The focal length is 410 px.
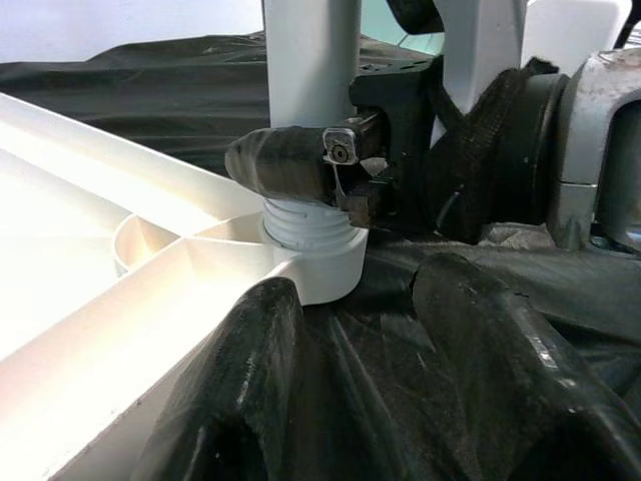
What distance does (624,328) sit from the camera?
17.1cm

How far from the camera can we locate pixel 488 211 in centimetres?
10.7

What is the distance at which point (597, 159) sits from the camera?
0.298ft

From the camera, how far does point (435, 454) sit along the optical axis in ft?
0.402

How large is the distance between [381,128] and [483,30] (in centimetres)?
3.4

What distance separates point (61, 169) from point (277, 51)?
0.165 meters

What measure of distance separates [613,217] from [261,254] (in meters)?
0.107

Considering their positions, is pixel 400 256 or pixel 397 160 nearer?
pixel 397 160

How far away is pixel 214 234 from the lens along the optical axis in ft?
0.533

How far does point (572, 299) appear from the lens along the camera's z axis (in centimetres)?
18.3

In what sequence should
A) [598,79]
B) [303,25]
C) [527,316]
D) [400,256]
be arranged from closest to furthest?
[527,316], [598,79], [303,25], [400,256]

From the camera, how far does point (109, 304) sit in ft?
0.401

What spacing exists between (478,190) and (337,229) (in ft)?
0.201

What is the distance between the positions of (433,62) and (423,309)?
0.213 feet

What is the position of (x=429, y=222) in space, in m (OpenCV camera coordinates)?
(0.030, -0.004, 0.115)

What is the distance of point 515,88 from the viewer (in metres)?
0.101

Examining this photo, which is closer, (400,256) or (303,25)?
(303,25)

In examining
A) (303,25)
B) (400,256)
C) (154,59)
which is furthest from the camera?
(154,59)

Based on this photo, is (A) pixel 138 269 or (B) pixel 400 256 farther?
(B) pixel 400 256

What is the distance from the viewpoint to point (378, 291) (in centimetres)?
18.0

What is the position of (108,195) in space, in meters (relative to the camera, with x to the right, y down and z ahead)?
(-0.111, -0.022, 0.209)

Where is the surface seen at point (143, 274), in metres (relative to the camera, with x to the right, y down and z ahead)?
(-0.059, 0.012, 0.134)
